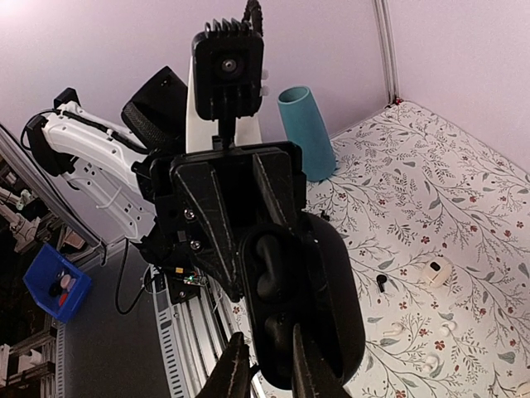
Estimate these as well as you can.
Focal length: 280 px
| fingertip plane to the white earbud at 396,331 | 19 cm |
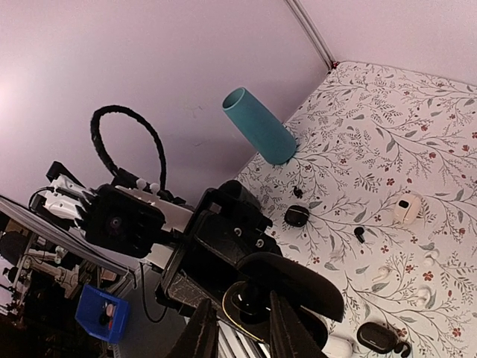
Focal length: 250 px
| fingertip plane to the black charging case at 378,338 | 9 cm |
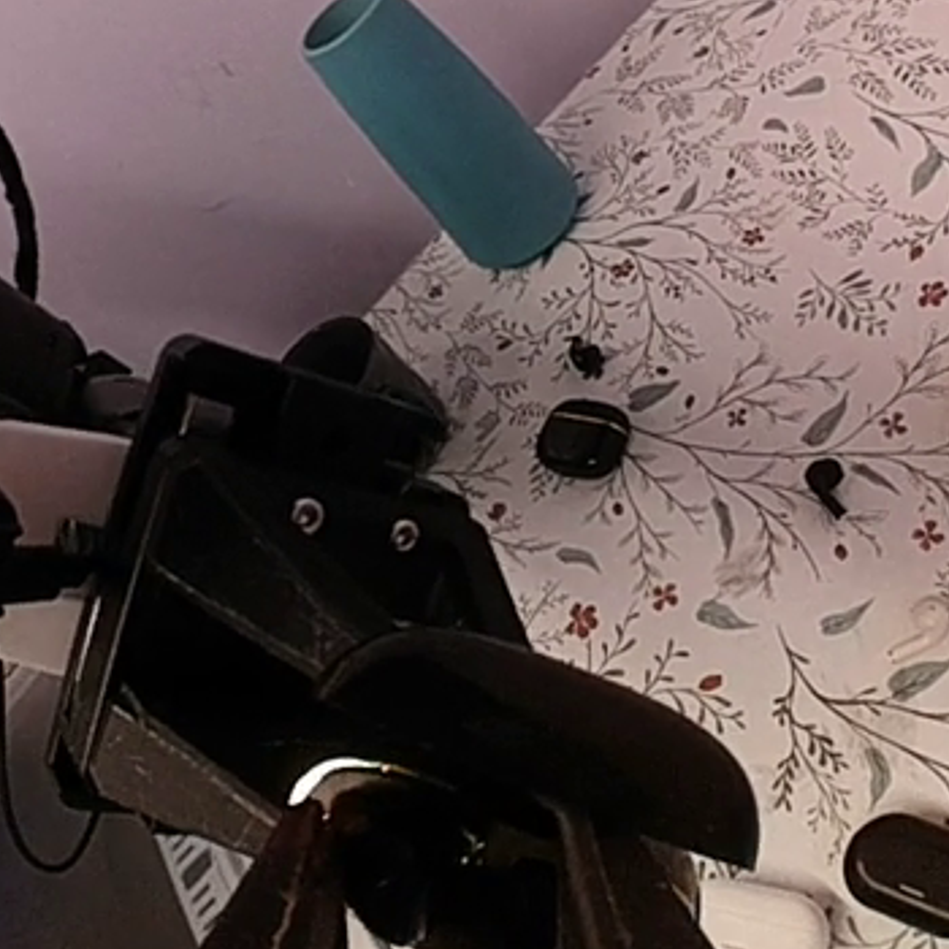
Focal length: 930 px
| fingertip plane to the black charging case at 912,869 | 11 cm |
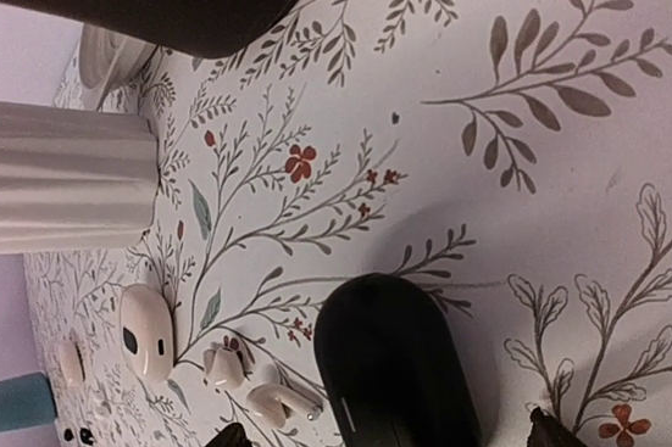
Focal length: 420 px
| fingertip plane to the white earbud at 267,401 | 4 cm |
